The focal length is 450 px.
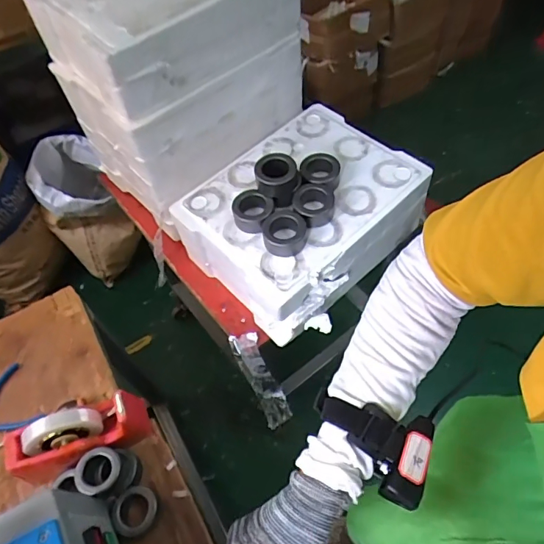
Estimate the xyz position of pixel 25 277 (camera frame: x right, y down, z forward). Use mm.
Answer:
(-853, 19, 1572)

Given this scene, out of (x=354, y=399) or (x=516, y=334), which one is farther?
(x=516, y=334)

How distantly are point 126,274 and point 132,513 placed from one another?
108.9cm

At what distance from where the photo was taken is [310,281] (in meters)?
0.705

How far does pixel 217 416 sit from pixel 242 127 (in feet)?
2.959

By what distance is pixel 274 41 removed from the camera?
783 mm

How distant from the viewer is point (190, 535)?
27.31 inches

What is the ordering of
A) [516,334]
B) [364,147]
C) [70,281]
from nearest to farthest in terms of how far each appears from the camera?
[516,334]
[364,147]
[70,281]

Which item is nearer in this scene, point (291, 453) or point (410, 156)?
point (410, 156)

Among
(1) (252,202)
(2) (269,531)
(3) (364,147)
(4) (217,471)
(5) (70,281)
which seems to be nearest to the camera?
(2) (269,531)

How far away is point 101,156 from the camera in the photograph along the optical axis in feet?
3.167

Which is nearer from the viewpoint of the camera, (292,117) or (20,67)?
(292,117)

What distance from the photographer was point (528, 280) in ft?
0.975

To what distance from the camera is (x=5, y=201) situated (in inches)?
55.51

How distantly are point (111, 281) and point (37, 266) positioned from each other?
25.0 cm

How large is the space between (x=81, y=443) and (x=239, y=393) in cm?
74.1

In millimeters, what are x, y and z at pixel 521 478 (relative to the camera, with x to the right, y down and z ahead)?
(215, 177, 391)

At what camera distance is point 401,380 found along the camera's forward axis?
14.53 inches

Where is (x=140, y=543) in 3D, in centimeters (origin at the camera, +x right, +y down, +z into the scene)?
(-19.8, 40.7, 68.1)

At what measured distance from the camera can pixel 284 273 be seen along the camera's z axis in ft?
2.303

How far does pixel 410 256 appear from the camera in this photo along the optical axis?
381mm

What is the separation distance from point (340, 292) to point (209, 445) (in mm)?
824

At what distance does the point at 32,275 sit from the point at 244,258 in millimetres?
1176
